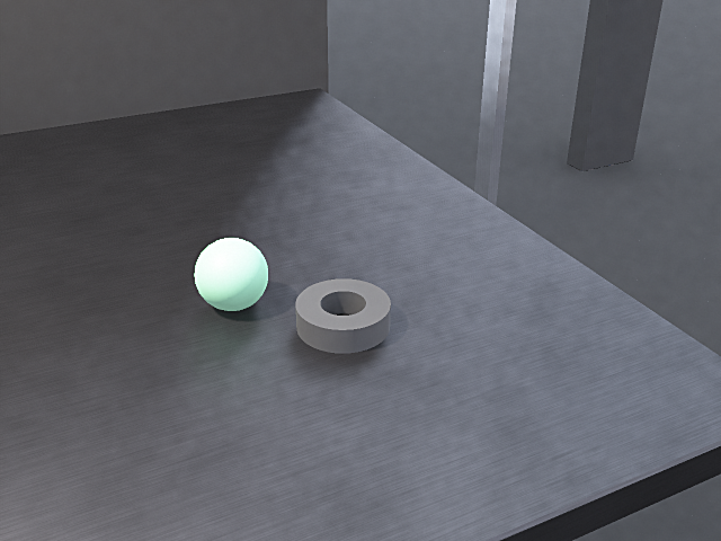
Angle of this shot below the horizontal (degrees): 30°
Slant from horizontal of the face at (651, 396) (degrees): 0°
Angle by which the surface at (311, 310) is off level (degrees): 0°
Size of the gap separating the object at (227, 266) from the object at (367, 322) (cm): 2.6 cm
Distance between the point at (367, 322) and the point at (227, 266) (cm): 10.5 cm
